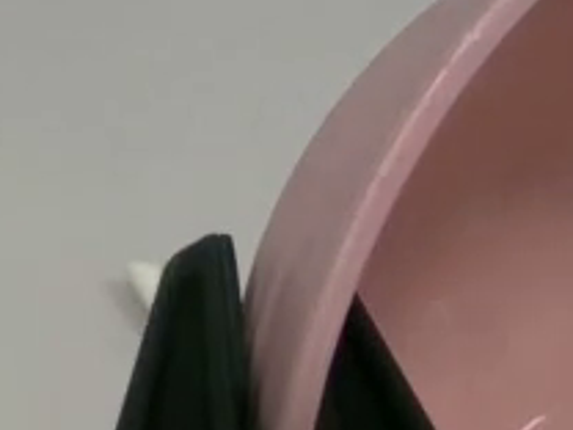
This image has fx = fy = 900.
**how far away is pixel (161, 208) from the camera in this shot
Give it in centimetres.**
53.0 cm

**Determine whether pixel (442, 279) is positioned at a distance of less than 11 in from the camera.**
yes

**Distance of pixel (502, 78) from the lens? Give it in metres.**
0.139 m

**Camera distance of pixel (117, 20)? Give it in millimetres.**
696 mm

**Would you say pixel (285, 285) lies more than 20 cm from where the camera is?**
no

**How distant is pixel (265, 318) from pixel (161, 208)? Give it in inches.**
17.2 in

